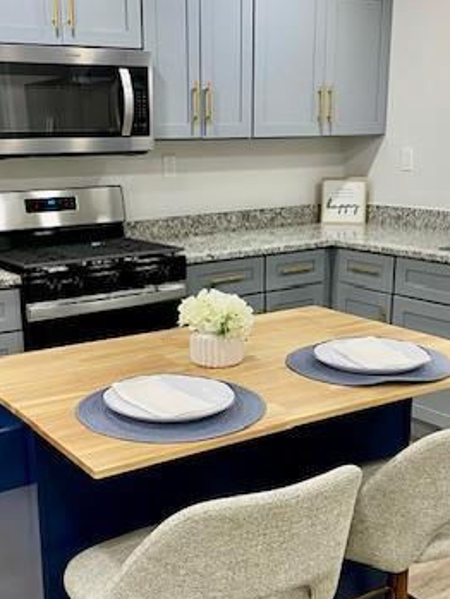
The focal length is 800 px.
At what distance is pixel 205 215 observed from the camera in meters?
4.36

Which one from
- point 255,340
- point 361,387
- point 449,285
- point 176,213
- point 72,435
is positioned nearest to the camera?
point 72,435

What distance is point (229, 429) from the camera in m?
1.52

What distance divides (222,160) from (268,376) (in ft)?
8.90

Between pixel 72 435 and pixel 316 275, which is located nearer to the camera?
pixel 72 435

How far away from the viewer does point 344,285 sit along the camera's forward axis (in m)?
4.19

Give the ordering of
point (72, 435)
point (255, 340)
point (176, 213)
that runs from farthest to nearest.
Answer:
point (176, 213), point (255, 340), point (72, 435)

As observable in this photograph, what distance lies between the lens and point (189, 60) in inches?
151

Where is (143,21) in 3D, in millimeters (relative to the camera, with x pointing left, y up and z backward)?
(362, 1227, -3648)

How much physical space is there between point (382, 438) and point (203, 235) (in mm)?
2298

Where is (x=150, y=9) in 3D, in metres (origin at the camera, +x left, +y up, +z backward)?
(0.33, 1.29, -3.67)

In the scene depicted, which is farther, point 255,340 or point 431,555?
point 255,340

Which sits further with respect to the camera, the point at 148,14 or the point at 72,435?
the point at 148,14

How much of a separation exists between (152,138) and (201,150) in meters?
0.67

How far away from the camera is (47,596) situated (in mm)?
1686

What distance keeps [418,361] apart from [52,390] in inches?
33.4

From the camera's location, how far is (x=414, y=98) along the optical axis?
4418 mm

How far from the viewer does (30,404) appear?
5.43ft

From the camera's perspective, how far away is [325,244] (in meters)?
4.15

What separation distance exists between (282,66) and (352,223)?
1.02 m

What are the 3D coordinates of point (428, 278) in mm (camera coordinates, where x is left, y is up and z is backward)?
(-935, 91, -3713)

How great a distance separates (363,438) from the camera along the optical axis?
84.7 inches

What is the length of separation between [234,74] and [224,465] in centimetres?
259
